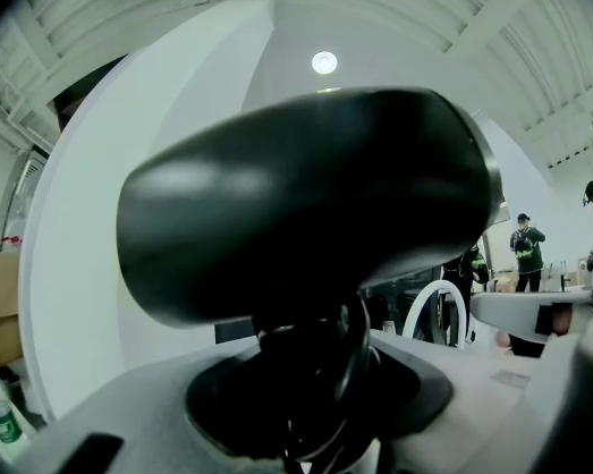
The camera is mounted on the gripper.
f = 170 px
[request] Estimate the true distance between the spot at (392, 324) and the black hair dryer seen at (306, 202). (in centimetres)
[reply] around 82.2 centimetres
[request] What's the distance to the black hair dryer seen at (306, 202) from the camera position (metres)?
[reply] around 0.054 metres
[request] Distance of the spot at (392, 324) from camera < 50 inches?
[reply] yep
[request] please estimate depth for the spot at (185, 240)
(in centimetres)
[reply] around 5.6 centimetres
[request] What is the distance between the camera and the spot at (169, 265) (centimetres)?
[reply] around 5.9 centimetres
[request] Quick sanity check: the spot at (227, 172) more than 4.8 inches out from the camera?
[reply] nope
